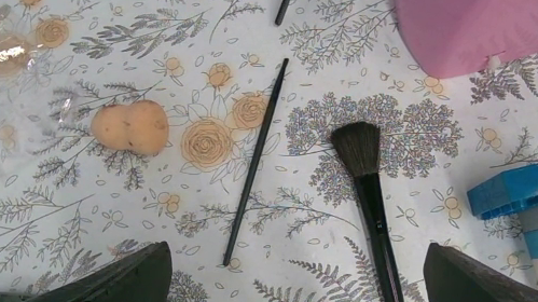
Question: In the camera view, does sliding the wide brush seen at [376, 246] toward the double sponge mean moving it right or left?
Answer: Left

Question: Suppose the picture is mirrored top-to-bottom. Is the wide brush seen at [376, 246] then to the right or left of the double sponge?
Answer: Right

